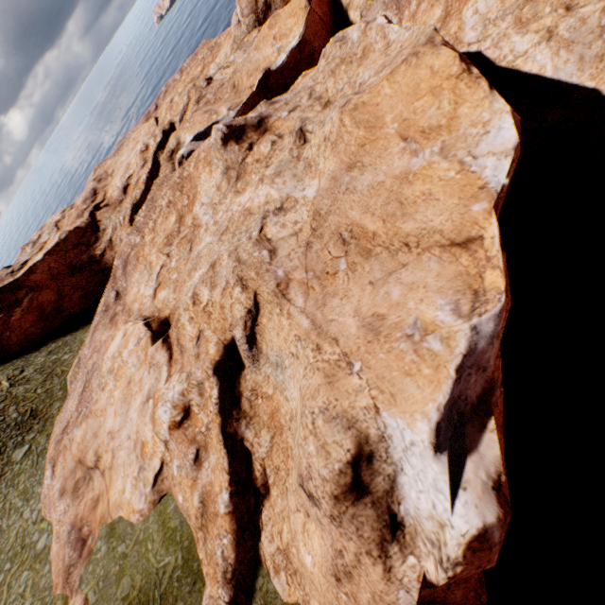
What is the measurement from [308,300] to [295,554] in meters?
11.2

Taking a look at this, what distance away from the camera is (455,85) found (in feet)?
48.5

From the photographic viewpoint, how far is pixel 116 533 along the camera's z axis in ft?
57.5

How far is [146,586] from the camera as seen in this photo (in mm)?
15008

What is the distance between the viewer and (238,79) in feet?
132

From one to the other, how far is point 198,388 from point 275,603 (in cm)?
1031

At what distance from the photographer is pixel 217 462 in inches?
600

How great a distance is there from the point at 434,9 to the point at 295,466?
37.1 m

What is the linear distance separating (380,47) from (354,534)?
29264 mm

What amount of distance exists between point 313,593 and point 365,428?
24.5 feet

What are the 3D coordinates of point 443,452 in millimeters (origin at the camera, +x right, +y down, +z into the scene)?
(4303, 4562, 9211)

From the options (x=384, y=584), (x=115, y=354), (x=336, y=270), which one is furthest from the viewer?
(x=115, y=354)

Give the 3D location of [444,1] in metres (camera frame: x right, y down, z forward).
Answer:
(12.10, -25.60, 25.72)

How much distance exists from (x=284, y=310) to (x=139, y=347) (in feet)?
45.7

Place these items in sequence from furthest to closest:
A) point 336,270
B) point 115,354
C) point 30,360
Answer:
1. point 30,360
2. point 115,354
3. point 336,270

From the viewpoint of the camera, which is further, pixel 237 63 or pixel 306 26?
pixel 237 63

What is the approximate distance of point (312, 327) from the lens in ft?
45.4

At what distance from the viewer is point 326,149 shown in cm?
1898

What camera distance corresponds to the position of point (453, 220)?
12508mm

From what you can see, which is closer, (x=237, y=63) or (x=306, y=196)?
(x=306, y=196)

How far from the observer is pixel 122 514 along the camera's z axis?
1816 cm

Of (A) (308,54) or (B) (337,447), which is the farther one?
(A) (308,54)

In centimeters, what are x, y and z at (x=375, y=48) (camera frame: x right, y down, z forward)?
(544, -1884, 2245)
